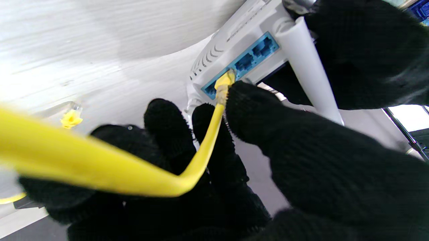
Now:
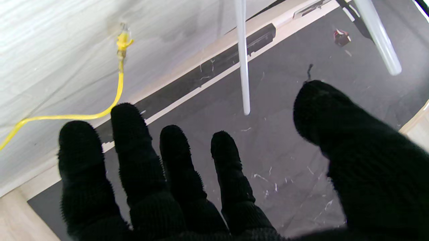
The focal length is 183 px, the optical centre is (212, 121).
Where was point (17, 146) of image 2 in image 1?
out of view
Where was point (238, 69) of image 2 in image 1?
hidden
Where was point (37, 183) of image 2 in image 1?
out of view
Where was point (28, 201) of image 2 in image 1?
out of view
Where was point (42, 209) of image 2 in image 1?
out of view
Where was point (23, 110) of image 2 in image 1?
out of view
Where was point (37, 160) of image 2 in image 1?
out of view
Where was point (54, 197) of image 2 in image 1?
out of view
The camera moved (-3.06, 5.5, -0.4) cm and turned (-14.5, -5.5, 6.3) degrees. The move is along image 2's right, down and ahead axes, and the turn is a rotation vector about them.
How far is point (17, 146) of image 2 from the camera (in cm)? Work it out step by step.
Same point in image 1: out of view, so can't triangulate
Estimated depth ~ 28.9 cm
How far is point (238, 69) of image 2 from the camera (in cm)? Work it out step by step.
Same point in image 1: hidden, so can't triangulate
Estimated depth ~ 51.3 cm
